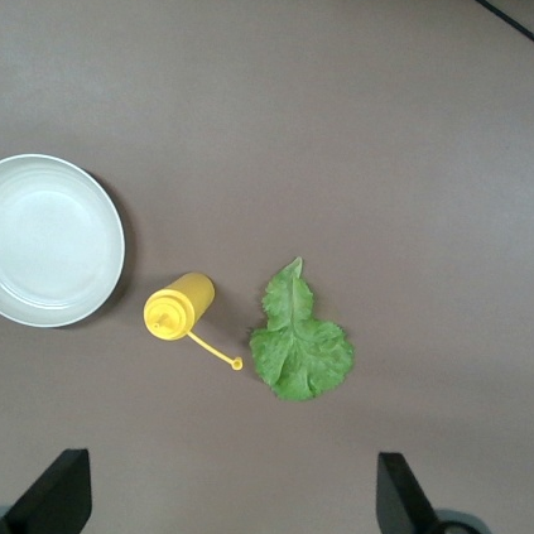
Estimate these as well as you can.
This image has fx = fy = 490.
(1) What distance is the yellow squeeze bottle located at (173, 309) from the camera at?
(A) 674 millimeters
(B) 434 millimeters
Solution: (B)
(2) How far are you from the green lettuce leaf located at (302, 354)? Measure from the fingertips.
(A) 45 millimeters
(B) 94 millimeters
(C) 199 millimeters
(D) 419 millimeters
Solution: (D)
(3) left or right for the yellow squeeze bottle located at (173, 309)
(A) left
(B) right
Solution: (A)
